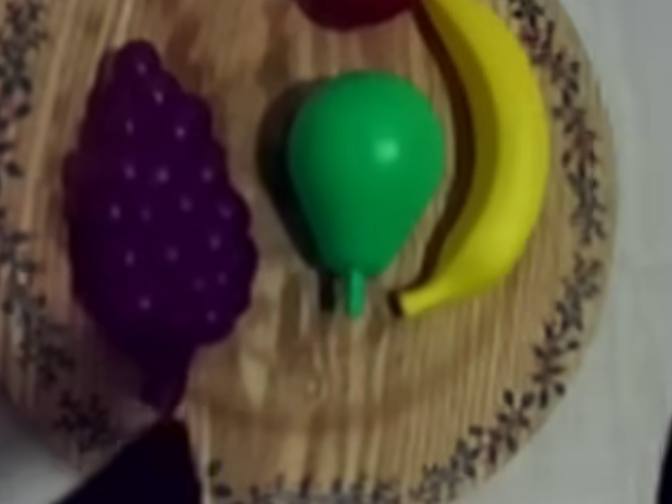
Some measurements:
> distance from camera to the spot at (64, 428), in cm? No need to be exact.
The depth is 31 cm.
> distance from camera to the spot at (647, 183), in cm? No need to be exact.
The depth is 45 cm.
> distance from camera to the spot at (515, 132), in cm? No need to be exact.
The depth is 37 cm.
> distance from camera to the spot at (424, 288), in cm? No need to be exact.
The depth is 37 cm.
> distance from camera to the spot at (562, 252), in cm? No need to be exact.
The depth is 41 cm.
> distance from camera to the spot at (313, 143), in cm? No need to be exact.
The depth is 32 cm.
